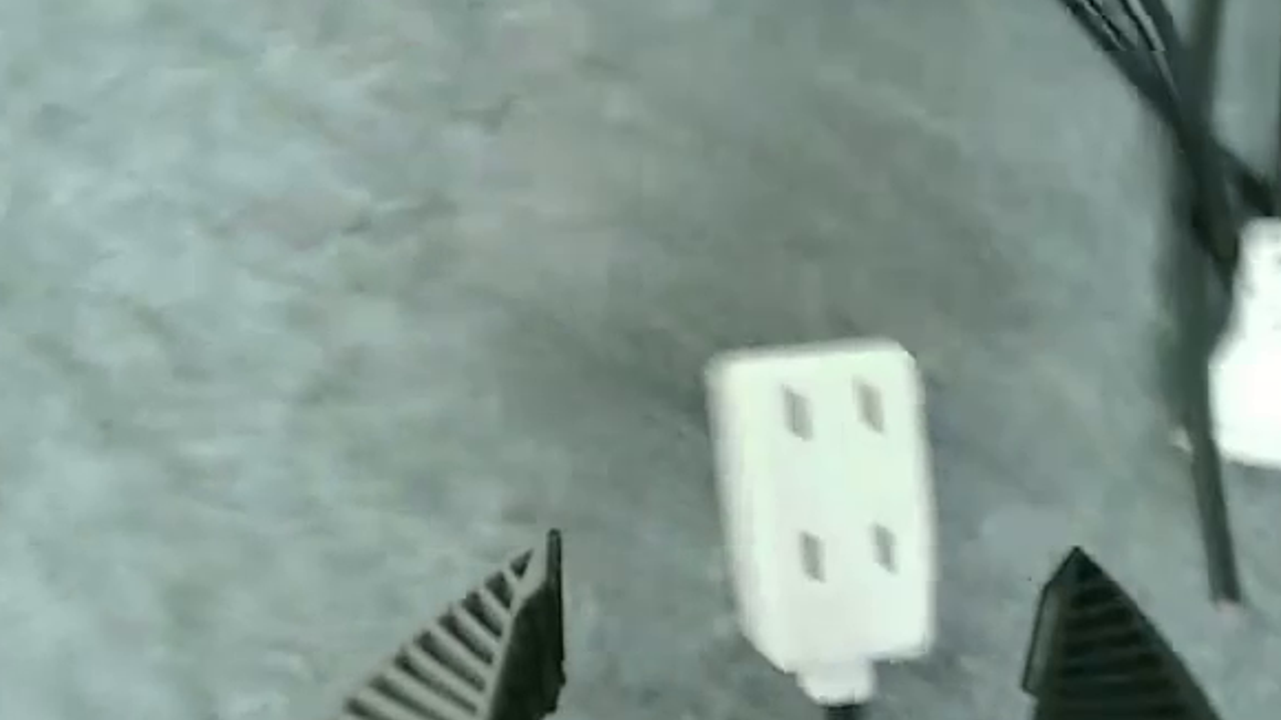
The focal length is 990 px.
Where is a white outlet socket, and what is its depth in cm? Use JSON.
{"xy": [822, 504], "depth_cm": 15.3}
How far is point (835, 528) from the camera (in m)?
0.153
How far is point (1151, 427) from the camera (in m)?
0.179
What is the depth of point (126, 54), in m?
0.158
